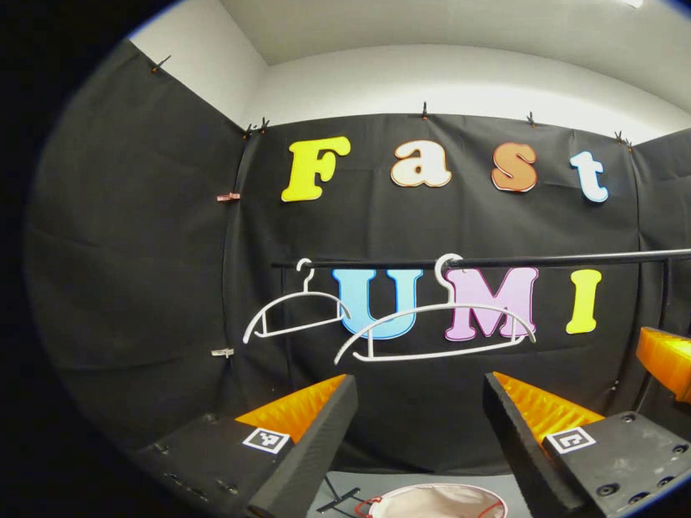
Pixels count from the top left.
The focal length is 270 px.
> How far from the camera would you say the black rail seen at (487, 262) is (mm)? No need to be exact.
378
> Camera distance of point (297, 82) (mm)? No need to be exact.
1293
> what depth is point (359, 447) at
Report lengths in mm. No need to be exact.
936
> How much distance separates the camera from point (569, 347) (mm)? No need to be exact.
729
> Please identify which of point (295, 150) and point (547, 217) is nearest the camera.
point (547, 217)
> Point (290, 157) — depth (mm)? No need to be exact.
1138
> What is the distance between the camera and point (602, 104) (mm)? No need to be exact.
692
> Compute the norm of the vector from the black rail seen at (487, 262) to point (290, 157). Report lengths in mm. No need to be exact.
1051
